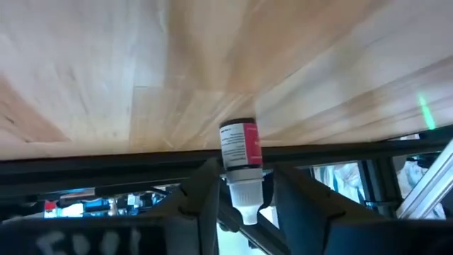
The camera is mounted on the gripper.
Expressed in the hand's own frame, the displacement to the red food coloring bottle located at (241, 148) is 4 mm to the left, 11 mm up and 0 mm forward.
